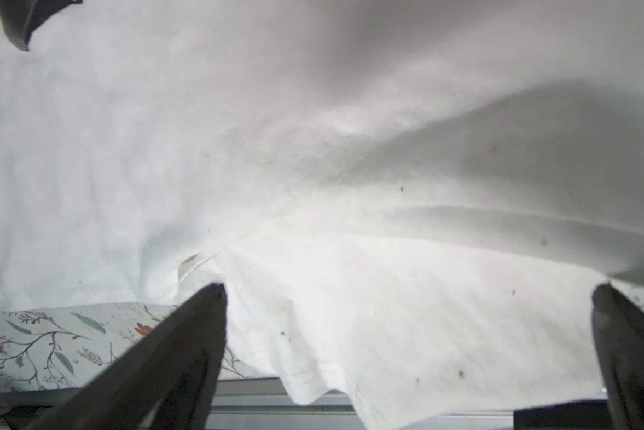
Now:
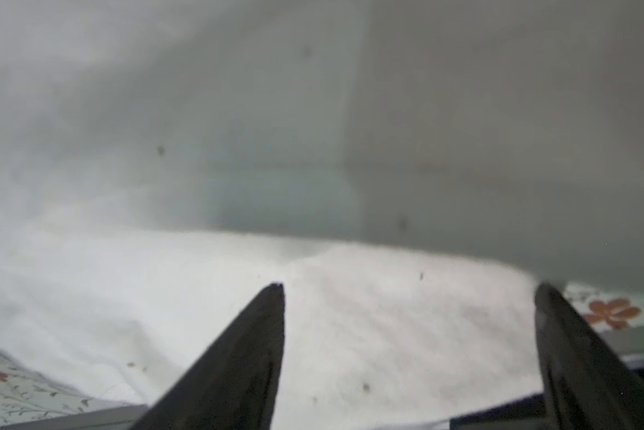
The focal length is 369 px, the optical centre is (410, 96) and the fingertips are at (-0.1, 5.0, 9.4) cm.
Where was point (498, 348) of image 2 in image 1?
[565, 355]
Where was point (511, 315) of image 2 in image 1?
[577, 332]
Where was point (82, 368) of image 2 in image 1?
[242, 333]
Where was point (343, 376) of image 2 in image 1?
[443, 363]
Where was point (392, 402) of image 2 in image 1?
[479, 388]
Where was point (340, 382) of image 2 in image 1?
[440, 367]
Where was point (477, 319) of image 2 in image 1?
[550, 330]
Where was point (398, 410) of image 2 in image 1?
[484, 395]
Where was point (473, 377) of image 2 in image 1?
[544, 376]
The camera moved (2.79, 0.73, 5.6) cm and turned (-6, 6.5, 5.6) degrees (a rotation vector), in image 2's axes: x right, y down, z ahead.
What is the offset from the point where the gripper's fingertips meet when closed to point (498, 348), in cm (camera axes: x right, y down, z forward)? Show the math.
Match in image 1: (565, 355)
Lens distortion: small, but non-square pixels can throw off triangulation
Depth ~ 11.0 cm
Right of the camera ~ 2.7 cm
Down from the camera ~ 7.1 cm
From the fingertips = (right, down, depth) - fingertips = (2.7, 7.1, 11.0) - (-0.1, 5.0, 9.4) = (2.8, 2.1, 1.6) cm
If I closed now, would that point be between the fingertips? no
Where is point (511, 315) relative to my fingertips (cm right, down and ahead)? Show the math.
Match in image 1: (577, 332)
Lens distortion: small, but non-square pixels can throw off triangulation
Depth ~ 10.6 cm
Right of the camera ~ 2.9 cm
Down from the camera ~ 5.9 cm
From the fingertips = (right, down, depth) - fingertips = (2.9, 5.9, 10.6) - (-0.1, 5.0, 9.4) = (3.0, 0.9, 1.2) cm
If I closed now, would that point be between the fingertips? maybe
